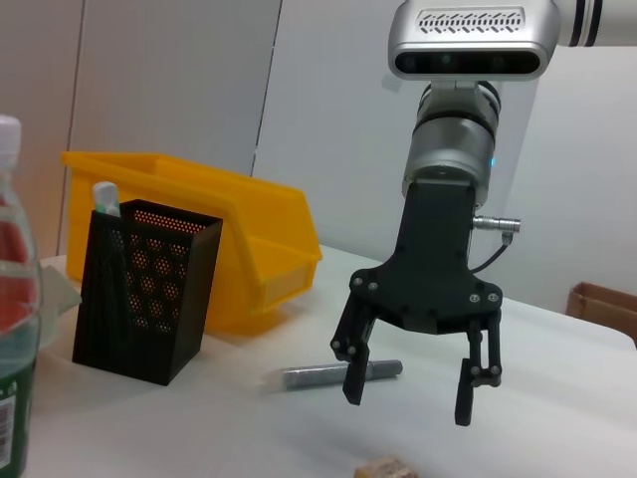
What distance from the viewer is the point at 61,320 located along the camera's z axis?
0.50 metres

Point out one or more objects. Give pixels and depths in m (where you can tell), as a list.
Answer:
- grey glue [333, 375]: 0.475 m
- eraser [385, 468]

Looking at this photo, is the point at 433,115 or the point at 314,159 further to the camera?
the point at 314,159

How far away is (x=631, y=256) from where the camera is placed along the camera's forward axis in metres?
2.90

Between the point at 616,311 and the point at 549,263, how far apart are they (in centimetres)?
40.4

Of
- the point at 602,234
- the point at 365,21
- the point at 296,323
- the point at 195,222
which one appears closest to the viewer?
the point at 195,222

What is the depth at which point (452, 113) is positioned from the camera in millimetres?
407

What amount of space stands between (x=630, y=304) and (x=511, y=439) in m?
2.72

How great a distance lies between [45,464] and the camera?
1.058 ft

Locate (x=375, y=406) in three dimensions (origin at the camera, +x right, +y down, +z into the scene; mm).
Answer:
(48, 125, 461)

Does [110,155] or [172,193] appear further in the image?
[110,155]

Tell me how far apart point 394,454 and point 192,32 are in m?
0.59

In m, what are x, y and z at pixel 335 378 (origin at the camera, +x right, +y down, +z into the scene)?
(0.019, 0.108, 0.476)

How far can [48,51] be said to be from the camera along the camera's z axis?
579 millimetres

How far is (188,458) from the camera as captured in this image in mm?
352

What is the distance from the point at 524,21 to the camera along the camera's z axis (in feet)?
1.07

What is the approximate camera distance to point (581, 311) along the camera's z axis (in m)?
2.79

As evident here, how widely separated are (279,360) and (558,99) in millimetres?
2776
